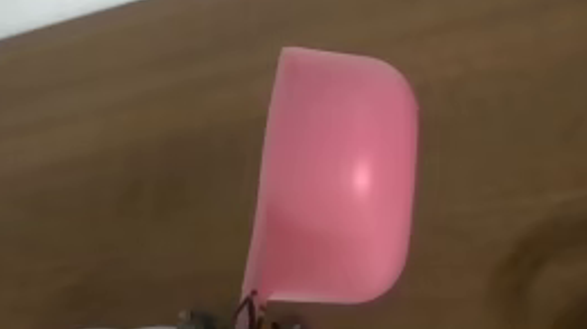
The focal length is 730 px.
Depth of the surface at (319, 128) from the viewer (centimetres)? ~10.3 cm
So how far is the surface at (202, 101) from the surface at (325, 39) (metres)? ~0.096 m
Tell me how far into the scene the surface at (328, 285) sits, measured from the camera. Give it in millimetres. ~104 mm
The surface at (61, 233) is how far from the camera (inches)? ~19.1 in
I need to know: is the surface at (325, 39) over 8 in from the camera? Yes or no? Yes
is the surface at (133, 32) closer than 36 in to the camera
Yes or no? Yes
